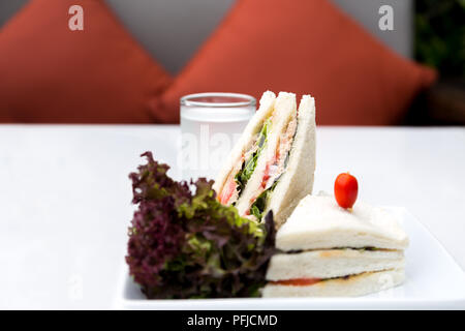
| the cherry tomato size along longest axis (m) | 0.027 |
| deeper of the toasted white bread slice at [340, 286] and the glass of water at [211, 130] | glass of water |
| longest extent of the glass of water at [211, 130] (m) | 0.098 |
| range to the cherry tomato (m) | 0.766 |
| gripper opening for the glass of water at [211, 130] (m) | 0.061 |
